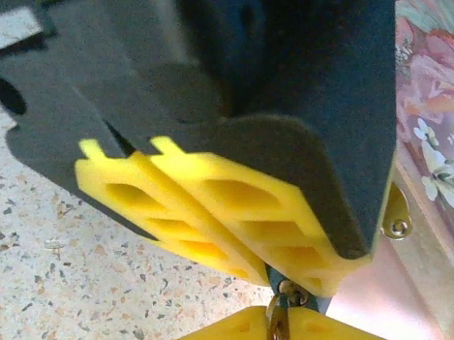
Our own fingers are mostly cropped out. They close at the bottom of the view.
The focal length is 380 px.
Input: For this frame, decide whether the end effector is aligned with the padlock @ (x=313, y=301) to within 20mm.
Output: yes
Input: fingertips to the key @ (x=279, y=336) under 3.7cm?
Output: yes
